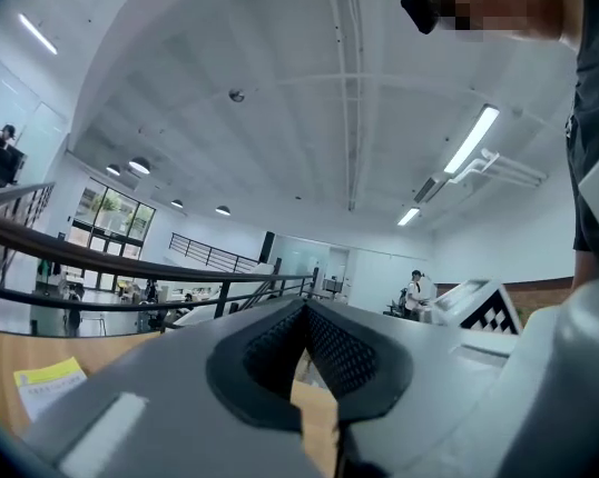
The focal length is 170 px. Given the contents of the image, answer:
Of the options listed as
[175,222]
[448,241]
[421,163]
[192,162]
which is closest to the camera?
[421,163]

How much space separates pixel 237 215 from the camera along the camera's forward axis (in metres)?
6.382

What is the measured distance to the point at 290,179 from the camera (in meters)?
4.769

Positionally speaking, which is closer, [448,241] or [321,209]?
[448,241]

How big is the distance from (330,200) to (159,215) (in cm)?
703.9

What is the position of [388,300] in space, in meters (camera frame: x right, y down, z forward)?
(2.742, 1.995, 4.823)

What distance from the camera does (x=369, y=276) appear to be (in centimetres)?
512.5

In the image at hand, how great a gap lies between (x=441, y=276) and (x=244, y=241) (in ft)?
21.707

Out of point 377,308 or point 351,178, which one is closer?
point 351,178

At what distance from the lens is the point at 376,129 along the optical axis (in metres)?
2.198

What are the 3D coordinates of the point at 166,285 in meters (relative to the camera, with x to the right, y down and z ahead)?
(-6.248, 2.327, 6.775)

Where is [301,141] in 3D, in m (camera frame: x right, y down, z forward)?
(0.025, -1.993, 3.092)

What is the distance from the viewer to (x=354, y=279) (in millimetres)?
5236

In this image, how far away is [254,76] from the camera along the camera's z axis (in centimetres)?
177.7

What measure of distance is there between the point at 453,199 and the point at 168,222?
9.608 metres

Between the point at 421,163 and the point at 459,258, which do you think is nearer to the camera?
the point at 421,163

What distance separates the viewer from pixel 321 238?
18.615 ft

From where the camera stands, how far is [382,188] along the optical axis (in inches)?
149.85

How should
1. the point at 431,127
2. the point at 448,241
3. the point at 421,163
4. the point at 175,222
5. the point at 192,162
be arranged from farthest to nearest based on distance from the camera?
the point at 175,222
the point at 192,162
the point at 448,241
the point at 421,163
the point at 431,127

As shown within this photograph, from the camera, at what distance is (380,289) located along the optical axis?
4957mm

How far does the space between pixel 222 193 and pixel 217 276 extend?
628.9 cm

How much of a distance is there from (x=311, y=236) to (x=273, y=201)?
1.962 metres

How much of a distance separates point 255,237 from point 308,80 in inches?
206.71
